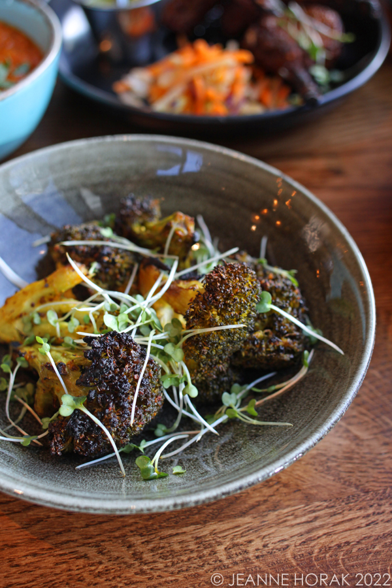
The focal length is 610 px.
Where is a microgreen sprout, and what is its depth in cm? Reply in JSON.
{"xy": [308, 330], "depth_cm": 26.3}
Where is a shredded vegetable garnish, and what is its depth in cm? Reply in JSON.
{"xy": [204, 83], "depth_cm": 42.6}
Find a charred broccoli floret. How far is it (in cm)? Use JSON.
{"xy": [220, 311], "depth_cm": 24.3}
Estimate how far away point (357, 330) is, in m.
0.253
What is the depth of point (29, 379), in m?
0.268
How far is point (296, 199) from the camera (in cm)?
29.2
